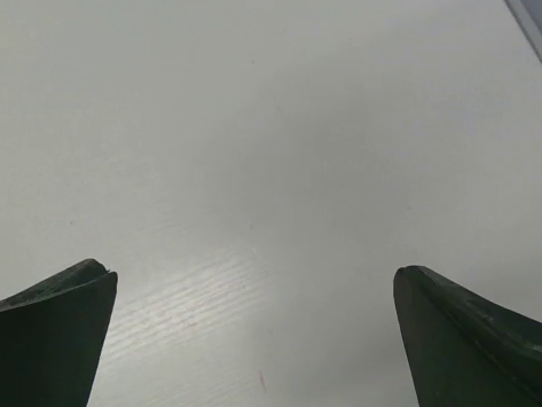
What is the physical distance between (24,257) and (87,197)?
0.222ft

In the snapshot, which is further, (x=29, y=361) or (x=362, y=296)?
(x=362, y=296)

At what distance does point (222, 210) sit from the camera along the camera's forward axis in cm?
38.8

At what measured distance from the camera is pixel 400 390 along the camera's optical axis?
13.96 inches

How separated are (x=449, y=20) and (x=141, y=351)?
1.204 ft

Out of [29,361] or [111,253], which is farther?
[111,253]

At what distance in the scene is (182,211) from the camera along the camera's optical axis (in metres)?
0.39

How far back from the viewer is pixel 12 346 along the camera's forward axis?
8.7 cm

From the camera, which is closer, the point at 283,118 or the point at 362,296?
the point at 362,296

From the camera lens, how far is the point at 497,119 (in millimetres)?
398

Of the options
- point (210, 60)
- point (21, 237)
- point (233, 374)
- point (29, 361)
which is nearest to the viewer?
point (29, 361)

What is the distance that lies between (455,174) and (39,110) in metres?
0.34

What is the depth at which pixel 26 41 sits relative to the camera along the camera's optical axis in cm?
42.8

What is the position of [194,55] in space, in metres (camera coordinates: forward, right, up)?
(0.419, -0.065, 0.125)

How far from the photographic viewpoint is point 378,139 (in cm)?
39.8

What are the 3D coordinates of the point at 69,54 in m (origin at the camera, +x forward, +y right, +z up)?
(0.424, -0.175, 0.129)

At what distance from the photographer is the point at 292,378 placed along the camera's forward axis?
1.178 feet

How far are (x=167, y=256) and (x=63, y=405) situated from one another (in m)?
0.27

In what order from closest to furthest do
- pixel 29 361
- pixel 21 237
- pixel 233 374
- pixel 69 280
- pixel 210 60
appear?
pixel 29 361, pixel 69 280, pixel 233 374, pixel 21 237, pixel 210 60

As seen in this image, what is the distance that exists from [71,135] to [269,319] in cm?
22.1

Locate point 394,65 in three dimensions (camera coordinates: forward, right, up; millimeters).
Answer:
(412, 102, 114)

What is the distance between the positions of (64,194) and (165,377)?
0.545 ft

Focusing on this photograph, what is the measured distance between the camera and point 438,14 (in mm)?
421
